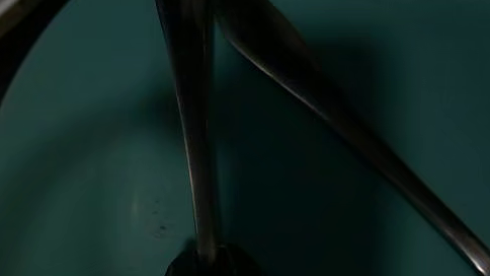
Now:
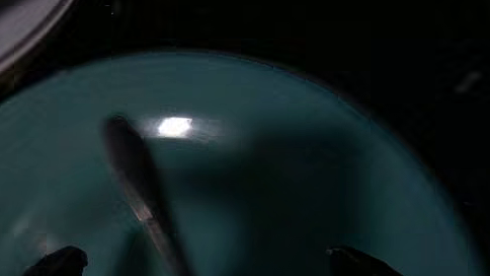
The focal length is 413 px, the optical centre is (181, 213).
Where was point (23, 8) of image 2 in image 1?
out of view
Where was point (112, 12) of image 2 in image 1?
out of view
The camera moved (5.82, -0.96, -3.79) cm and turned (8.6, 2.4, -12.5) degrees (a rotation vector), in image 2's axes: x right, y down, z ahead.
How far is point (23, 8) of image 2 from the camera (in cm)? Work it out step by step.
Same point in image 1: out of view, so can't triangulate
Depth ≈ 20.0 cm
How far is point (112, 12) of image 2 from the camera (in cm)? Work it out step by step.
Same point in image 1: out of view, so can't triangulate
Depth ≈ 21.7 cm
